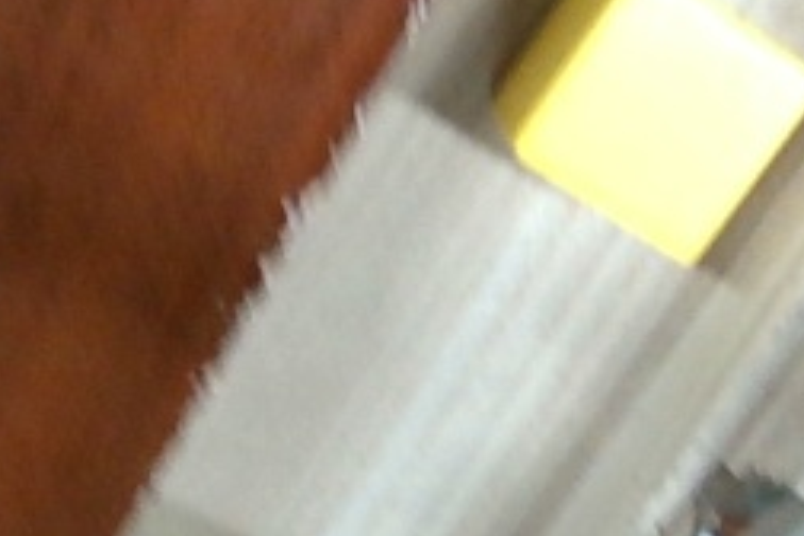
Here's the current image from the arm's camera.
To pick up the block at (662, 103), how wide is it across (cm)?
approx. 6.1 cm
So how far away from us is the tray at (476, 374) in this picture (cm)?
approx. 33.1 cm
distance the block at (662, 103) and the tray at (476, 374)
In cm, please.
approx. 10.2 cm
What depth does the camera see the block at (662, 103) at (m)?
approx. 0.261 m
